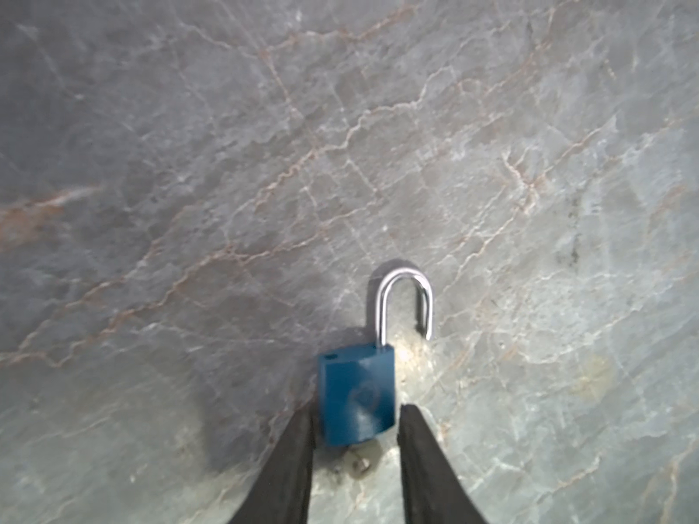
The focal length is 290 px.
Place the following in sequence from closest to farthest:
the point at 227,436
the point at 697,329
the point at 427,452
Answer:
the point at 427,452 → the point at 227,436 → the point at 697,329

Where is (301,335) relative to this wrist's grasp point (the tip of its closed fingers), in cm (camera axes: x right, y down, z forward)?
(-1.5, -2.8, 0.0)

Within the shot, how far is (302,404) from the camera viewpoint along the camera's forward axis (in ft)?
0.321

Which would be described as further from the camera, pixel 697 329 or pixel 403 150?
pixel 697 329

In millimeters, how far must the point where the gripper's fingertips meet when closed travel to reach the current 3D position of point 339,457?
17

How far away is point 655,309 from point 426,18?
5.74 inches

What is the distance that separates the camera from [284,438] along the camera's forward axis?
0.078 metres

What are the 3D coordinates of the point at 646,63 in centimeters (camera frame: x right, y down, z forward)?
(11.4, -7.1, 11.1)

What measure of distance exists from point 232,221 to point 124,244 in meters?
0.029

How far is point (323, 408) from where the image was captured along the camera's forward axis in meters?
0.092

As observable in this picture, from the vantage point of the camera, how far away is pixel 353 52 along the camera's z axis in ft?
0.288

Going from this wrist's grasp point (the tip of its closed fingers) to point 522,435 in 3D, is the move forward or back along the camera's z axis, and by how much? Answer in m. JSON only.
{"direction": "forward", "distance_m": 0.025}

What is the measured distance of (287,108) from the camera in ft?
0.282

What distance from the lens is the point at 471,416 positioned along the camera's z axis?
113 millimetres

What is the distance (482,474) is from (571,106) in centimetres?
13.5

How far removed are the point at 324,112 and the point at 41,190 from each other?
3.04 inches

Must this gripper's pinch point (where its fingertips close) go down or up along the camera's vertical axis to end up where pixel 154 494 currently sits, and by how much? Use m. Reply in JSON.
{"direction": "down", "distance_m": 0.017}

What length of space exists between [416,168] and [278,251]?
0.168 feet

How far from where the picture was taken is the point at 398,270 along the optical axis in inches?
3.90

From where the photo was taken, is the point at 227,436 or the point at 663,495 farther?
the point at 663,495

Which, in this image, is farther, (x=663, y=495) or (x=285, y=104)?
(x=663, y=495)

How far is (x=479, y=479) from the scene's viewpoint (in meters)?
0.118

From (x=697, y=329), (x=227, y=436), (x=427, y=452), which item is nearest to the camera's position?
(x=427, y=452)

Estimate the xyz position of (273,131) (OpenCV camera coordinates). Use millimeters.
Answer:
(-22, -36, 86)

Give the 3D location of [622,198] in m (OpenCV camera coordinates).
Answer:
(0.108, -0.023, 0.116)

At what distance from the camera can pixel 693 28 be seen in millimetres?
114

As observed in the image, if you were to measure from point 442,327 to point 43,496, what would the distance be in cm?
12.9
